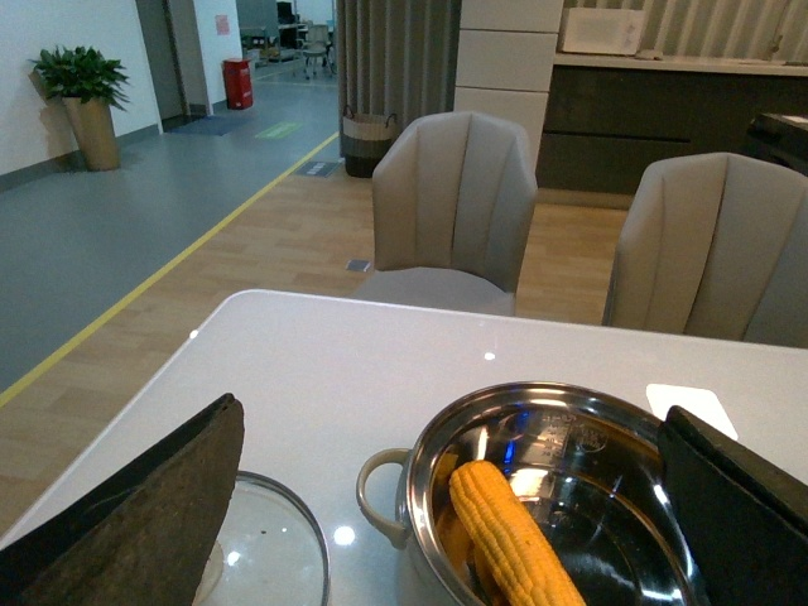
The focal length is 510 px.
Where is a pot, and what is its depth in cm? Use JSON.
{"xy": [576, 453], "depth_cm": 43.6}
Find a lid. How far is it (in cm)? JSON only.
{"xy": [270, 561], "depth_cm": 44.3}
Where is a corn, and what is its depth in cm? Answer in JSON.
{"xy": [532, 577], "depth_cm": 33.3}
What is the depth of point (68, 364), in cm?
187.6
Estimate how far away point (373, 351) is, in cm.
73.3
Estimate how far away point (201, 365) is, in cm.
69.7
